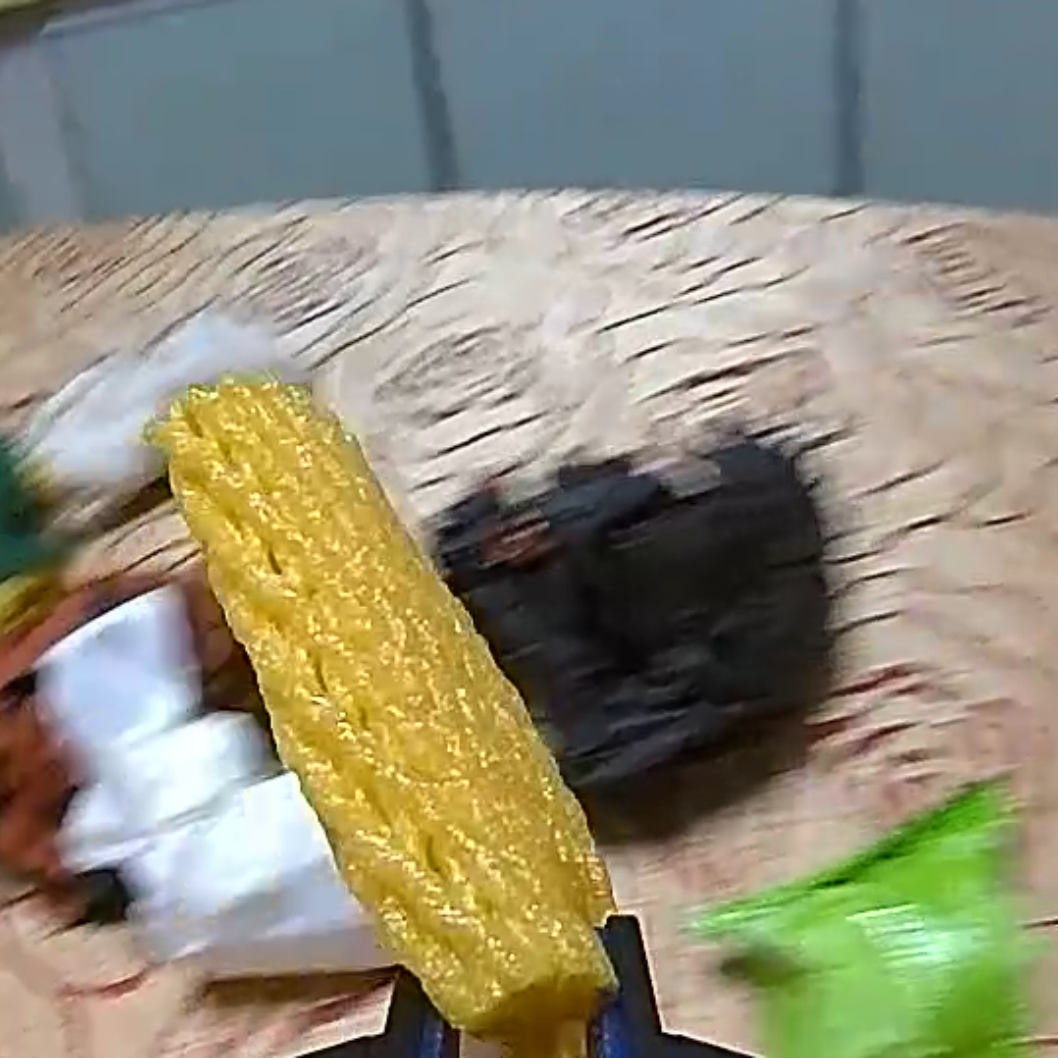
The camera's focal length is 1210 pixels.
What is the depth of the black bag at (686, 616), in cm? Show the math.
Real size ~ 6.2 cm
Endpoints: (593, 463), (761, 740)
Apparent size = sqrt((761 - 593)**2 + (740 - 463)**2) = 324 px
Distance = focal length * real size / apparent size = 1210 * 6.2 / 324 = 23.2 cm
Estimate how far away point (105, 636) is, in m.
0.212
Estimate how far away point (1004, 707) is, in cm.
25.2
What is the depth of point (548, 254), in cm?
45.8
